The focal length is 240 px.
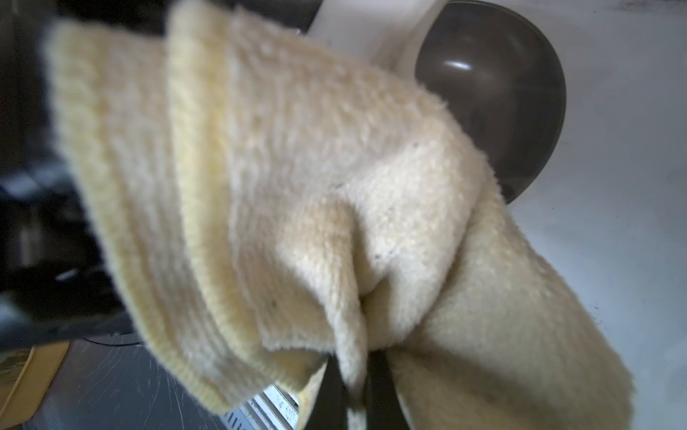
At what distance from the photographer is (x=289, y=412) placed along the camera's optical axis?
362 mm

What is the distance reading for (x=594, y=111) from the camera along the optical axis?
315 mm

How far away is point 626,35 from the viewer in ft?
1.050

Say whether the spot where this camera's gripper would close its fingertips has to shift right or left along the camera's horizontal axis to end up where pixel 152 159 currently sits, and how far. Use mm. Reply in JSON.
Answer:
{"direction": "left", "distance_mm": 41}

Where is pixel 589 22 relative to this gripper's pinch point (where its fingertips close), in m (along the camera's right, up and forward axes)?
(0.343, 0.299, 0.244)

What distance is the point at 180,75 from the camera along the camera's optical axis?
0.045 meters

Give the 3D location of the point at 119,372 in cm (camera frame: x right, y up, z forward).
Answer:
(-46.0, -30.3, 48.4)

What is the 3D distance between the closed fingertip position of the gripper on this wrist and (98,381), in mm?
717

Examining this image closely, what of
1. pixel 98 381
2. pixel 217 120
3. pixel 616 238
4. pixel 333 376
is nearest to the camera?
pixel 217 120

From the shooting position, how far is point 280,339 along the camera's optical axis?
2.96 inches

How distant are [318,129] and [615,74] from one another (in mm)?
473

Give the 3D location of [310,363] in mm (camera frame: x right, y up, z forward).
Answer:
(-13, -51, 85)

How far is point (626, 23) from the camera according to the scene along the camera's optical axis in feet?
1.059

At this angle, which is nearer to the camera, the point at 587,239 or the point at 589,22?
the point at 587,239

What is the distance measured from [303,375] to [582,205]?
381 mm

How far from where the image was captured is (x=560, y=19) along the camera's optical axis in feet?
1.160

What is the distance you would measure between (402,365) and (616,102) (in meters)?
0.438

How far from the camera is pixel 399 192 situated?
2.40 inches

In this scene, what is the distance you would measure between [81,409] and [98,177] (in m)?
0.785

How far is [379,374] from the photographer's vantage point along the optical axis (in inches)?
2.88

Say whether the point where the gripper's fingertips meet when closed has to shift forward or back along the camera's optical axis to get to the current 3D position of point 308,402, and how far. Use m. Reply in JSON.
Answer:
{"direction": "back", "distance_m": 0.019}

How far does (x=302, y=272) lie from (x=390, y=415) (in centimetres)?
4.0

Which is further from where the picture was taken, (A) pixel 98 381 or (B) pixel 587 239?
(A) pixel 98 381

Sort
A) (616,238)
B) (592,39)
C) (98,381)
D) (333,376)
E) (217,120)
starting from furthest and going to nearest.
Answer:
(98,381), (592,39), (616,238), (333,376), (217,120)

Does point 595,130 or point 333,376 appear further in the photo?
point 595,130

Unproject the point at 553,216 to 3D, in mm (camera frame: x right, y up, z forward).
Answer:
(265, -7, 309)

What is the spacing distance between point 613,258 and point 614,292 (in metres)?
0.037
